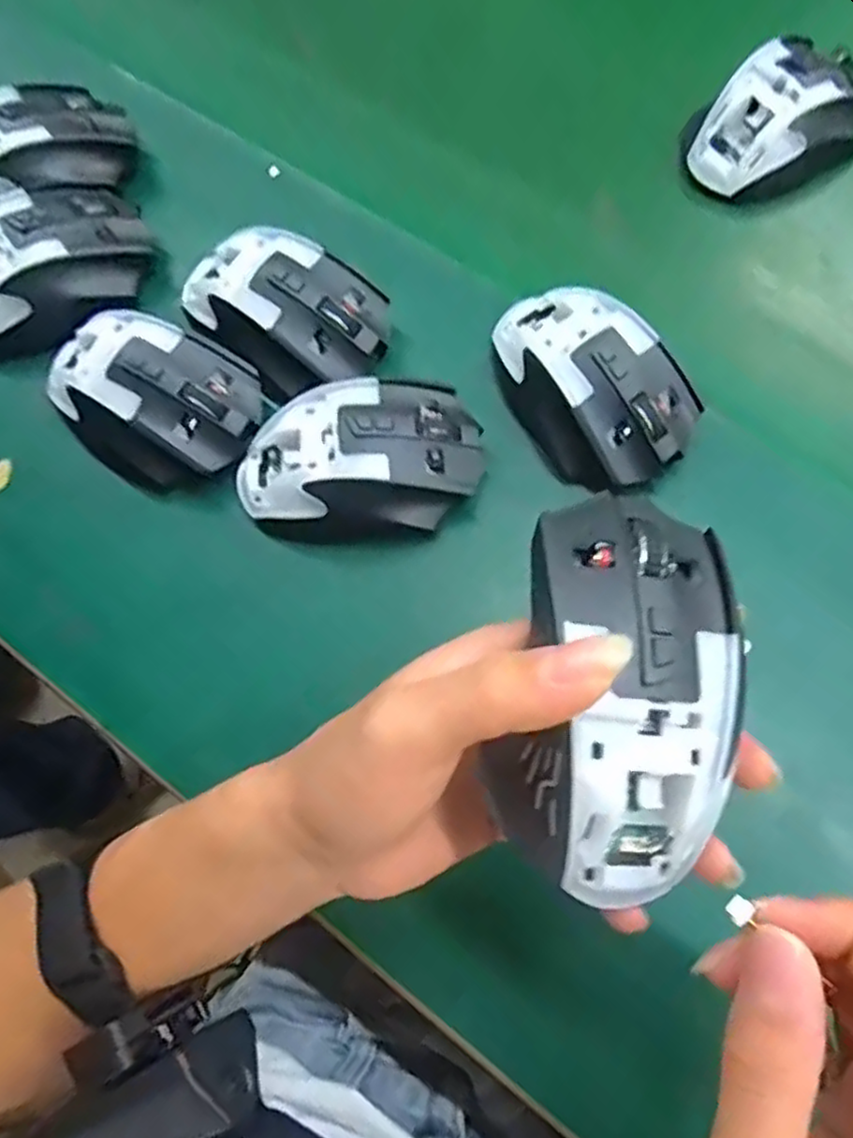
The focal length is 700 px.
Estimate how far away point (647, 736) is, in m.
0.181
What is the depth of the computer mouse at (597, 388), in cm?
33.7
